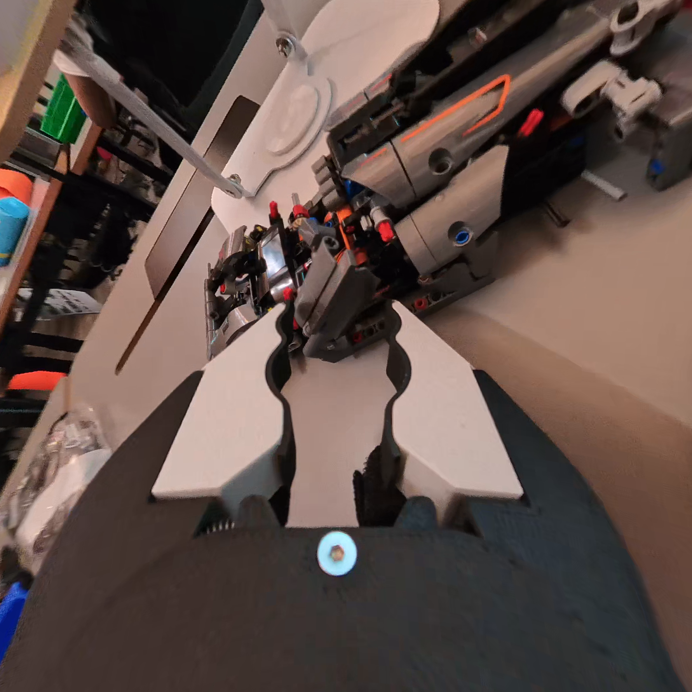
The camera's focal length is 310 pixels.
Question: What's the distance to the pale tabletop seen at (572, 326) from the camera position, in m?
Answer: 0.125

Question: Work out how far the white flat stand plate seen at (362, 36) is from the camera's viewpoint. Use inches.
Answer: 9.4

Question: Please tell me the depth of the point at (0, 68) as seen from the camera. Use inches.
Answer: 4.9

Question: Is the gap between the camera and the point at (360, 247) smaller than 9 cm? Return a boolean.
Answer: false

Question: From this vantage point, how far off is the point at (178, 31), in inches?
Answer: 30.3

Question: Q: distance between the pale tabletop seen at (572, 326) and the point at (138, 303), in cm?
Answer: 46.9

